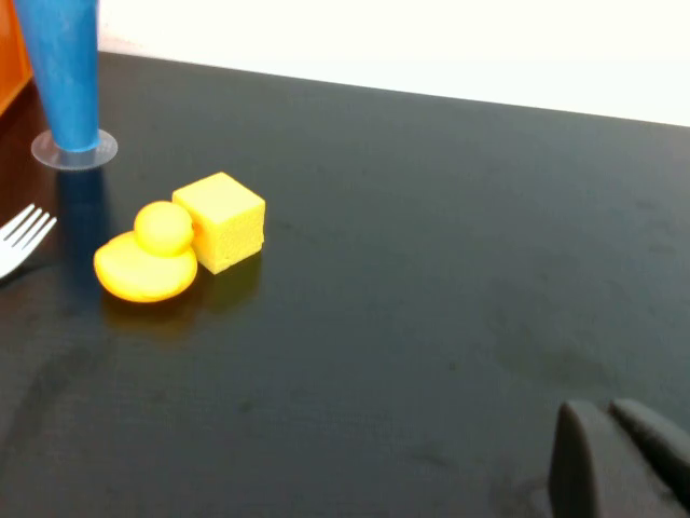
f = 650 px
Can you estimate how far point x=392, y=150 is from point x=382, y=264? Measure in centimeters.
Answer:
13.8
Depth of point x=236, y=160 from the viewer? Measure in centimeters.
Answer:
46.1
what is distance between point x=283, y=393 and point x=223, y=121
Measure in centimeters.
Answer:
25.5
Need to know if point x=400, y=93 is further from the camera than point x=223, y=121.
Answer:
yes
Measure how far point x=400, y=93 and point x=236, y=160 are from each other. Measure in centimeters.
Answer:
19.1
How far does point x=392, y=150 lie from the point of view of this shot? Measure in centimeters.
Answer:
50.8
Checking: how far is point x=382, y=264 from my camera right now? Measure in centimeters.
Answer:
40.4
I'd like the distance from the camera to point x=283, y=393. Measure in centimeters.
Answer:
32.0
